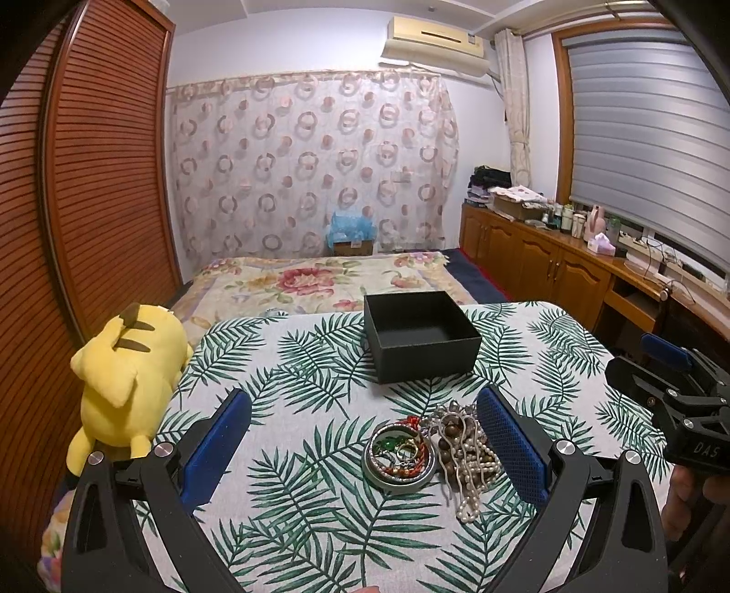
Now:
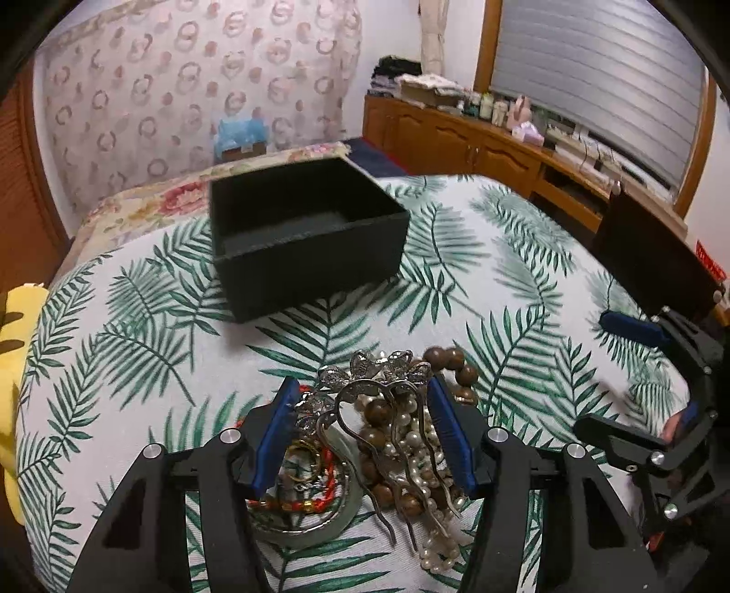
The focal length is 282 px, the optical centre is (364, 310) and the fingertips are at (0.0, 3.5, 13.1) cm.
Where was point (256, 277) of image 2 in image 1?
[396, 361]
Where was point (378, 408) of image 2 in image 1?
[452, 428]
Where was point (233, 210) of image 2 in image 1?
[380, 317]
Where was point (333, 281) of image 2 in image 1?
[436, 370]
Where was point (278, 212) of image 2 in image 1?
[404, 322]
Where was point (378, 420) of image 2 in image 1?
[452, 434]
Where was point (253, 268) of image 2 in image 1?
[395, 357]
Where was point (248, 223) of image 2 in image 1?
[387, 326]
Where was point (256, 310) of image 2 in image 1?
[391, 379]
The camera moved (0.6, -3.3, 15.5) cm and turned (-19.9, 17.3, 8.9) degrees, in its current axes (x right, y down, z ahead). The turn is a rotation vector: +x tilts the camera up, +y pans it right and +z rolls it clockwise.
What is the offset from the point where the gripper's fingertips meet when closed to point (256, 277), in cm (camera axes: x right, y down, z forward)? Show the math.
Match in image 1: (396, 361)
Lens distortion: too large to triangulate
Estimated depth ≈ 15.5 cm
Right of the camera ≈ -6.3 cm
Down from the camera ≈ -2.0 cm
From the fingertips = (right, down, depth) − fingertips = (-6.3, -2.0, 15.5) − (0.0, 3.5, 13.1) = (-6.3, -5.5, 2.4) cm
Would the fingertips close on that exact spot? no
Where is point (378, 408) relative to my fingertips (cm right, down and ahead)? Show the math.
Match in image 1: (452, 428)
Lens distortion: too large to triangulate
Estimated depth ≈ 12.2 cm
Right of the camera ≈ 0.6 cm
Down from the camera ≈ 4.4 cm
From the fingertips = (right, down, depth) − fingertips = (0.6, 4.4, 12.2) − (0.0, 3.5, 13.1) = (0.6, 0.9, -0.9) cm
Would the fingertips close on that exact spot? yes
